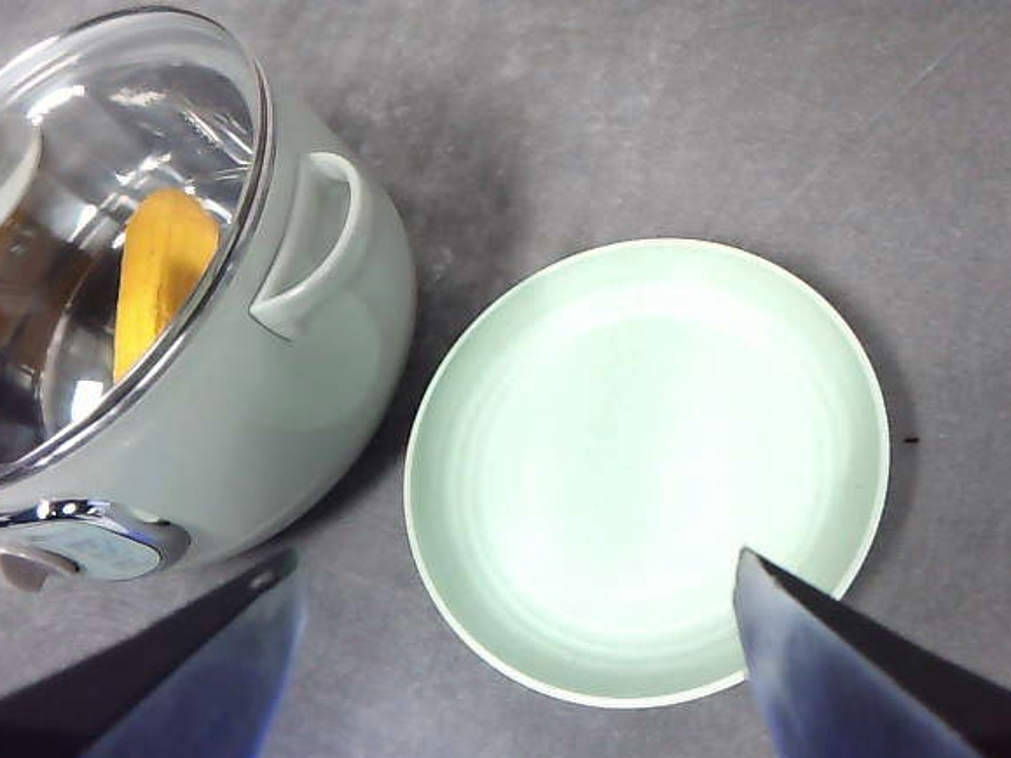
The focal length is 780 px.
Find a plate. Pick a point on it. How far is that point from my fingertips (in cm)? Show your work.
Where the fingertips would meet: pixel (519, 568), depth ~ 13.4 cm
Plate: pixel (659, 406), depth ~ 34.6 cm
Forward = object depth - fingertip depth = 34.6 - 13.4 = 21.2 cm
Right of the fingertips ~ 6.1 cm
Down from the fingertips ~ -3.1 cm
Straight-line distance = sqrt(forward**2 + right**2 + down**2) = sqrt(21.2**2 + 6.1**2 + (-3.1)**2) = 22.3 cm
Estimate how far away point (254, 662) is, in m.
0.109
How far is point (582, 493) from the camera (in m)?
0.345
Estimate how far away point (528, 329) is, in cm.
37.4
